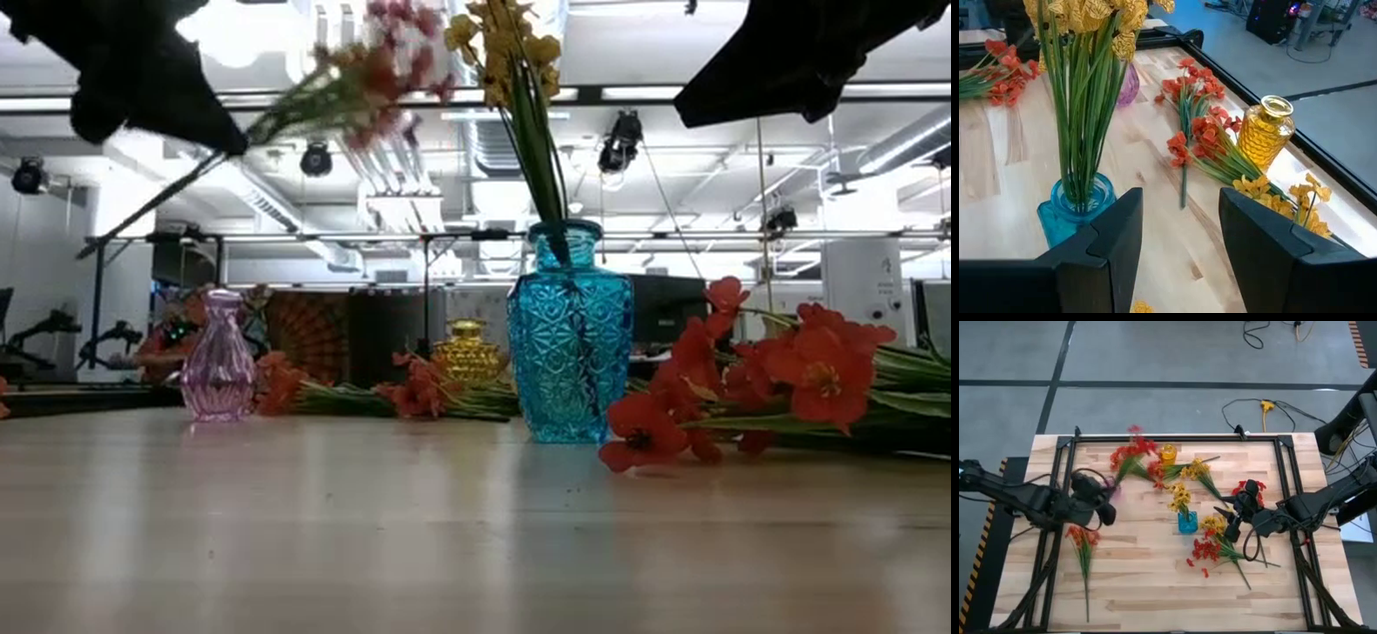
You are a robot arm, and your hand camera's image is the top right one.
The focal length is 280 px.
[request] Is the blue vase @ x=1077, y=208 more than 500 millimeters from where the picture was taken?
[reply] Nope.
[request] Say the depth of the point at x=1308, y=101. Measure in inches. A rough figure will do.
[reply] Approximately 93 inches.
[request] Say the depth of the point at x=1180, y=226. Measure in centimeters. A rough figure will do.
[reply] About 34 centimeters.
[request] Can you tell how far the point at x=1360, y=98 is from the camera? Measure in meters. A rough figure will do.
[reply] I'd estimate 2.50 meters.
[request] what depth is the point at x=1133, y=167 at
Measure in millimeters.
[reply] Looks like 403 millimeters.
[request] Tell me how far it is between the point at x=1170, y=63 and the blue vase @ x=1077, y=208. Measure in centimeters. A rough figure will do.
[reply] The distance is about 51 centimeters.
